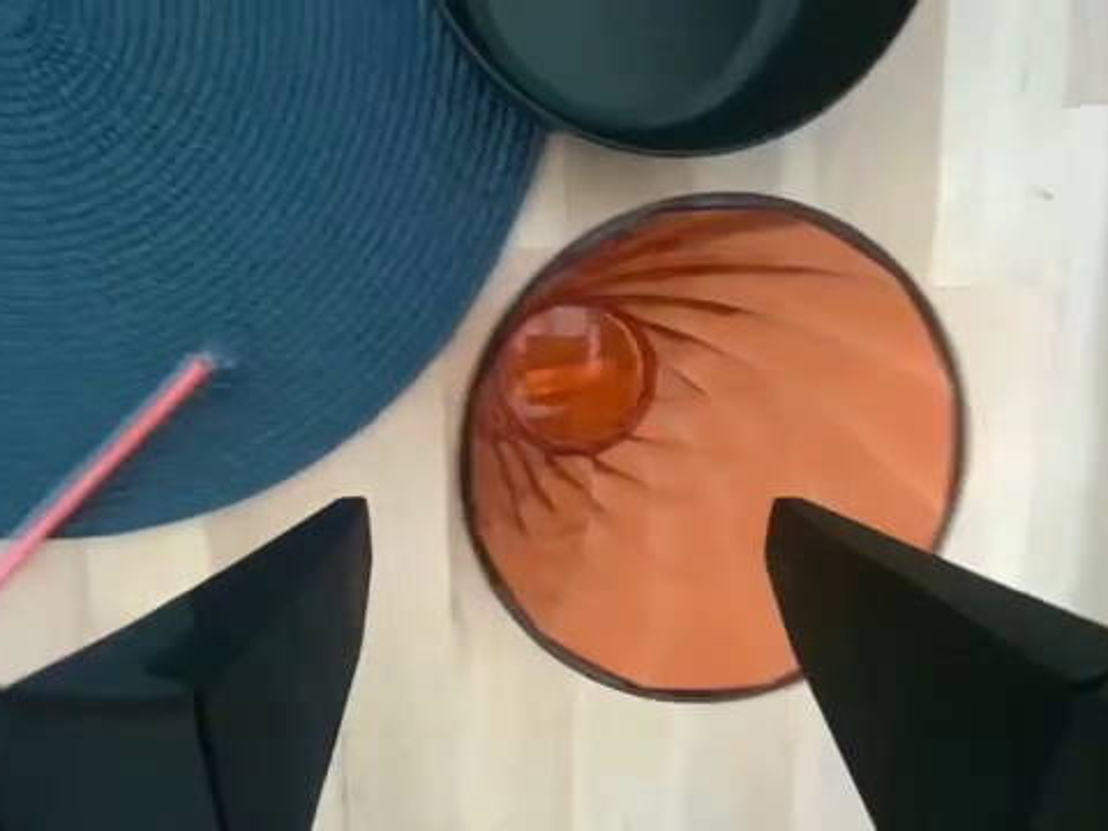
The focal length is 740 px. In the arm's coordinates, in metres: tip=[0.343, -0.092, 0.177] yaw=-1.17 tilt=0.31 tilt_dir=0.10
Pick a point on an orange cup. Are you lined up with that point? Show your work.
Orange cup: at (709, 439)
Going straight down, the gripper lands at: (467, 419)
Gap right in the picture ≈ 0.103 m
Gap up in the picture ≈ -0.009 m
Picture right, in the arm's axes = (cos(yaw), sin(yaw)) = (cos(-1.17), sin(-1.17)) = (0.390, -0.921)
Picture up, in the arm's axes = (-sin(yaw), cos(yaw)) = (0.921, 0.390)
Move = gap right × picture right + gap up × picture up = 0.103 × (0.390, -0.921) + (-0.009) × (0.921, 0.390) = (0.032, -0.098) m
New position = tip + move = (0.343, -0.092) + (0.032, -0.098) = (0.375, -0.190) m
Distance to move = √(0.032² + (-0.098)²) = 0.103 m
Lined up (within 0.02 m)? 0.103 ≥ 0.02, so no
